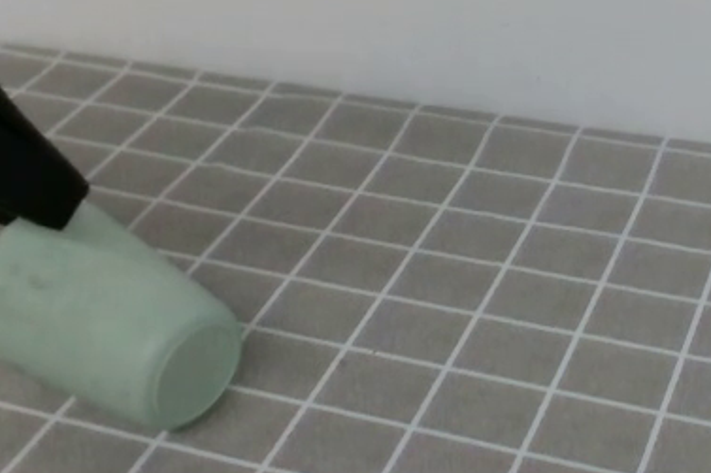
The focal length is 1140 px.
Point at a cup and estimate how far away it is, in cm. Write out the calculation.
Position in the image: (82, 306)
Endpoints: (60, 388), (153, 249)
Span in the image = sqrt((153 - 60)**2 + (388 - 249)**2) = 167 px
Real span ~ 6.9 cm
Distance = focal length * real span / span in the image = 1140 * 6.9 / 167 = 47.1 cm
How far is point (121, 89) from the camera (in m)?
0.702
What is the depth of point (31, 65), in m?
0.724
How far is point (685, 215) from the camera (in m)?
0.605
